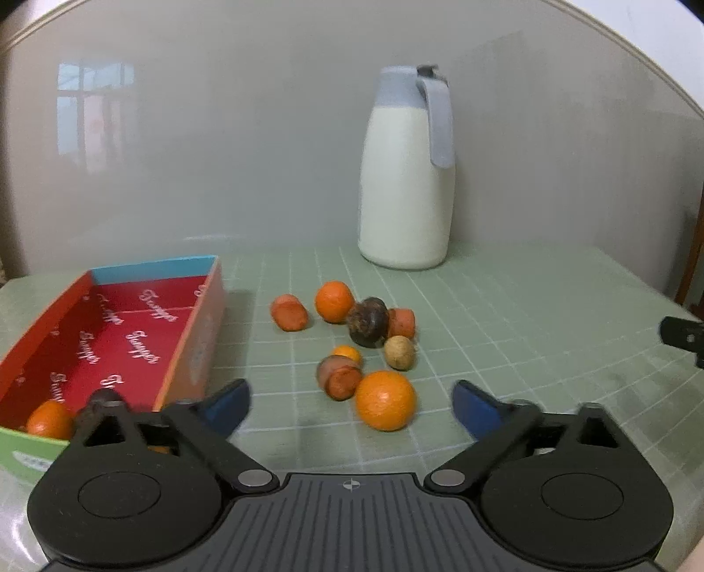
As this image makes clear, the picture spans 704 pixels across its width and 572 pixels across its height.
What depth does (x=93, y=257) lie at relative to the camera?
1.534 ft

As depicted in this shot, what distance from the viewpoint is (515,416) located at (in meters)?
0.085

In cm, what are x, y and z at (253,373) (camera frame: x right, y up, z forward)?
(-7.8, -5.5, 25.0)

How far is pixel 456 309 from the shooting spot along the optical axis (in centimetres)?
34.3

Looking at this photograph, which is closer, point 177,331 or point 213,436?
point 213,436

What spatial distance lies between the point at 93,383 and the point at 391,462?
24.9 cm

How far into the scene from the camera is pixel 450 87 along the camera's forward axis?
427mm

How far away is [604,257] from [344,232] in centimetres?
54.8

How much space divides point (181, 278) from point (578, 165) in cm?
72.0

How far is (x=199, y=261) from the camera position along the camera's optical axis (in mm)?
307

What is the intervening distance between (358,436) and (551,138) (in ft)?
2.023

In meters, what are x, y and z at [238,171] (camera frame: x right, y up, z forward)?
(-0.172, 0.203, 0.455)

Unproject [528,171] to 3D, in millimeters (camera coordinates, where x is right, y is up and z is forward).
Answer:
(327, 244, 508)

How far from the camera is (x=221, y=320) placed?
303 mm

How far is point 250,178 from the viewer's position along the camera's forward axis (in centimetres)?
46.3

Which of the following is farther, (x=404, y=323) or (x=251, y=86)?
(x=251, y=86)

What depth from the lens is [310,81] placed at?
15.93 inches

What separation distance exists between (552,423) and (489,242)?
0.530 metres

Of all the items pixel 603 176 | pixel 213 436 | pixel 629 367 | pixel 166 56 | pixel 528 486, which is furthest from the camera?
pixel 603 176

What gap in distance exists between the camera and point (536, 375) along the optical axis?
0.247 metres

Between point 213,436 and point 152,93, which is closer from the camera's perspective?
point 213,436

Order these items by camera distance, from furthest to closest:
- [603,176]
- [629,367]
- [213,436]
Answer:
[603,176], [629,367], [213,436]

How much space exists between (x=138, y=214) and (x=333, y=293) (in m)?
0.399
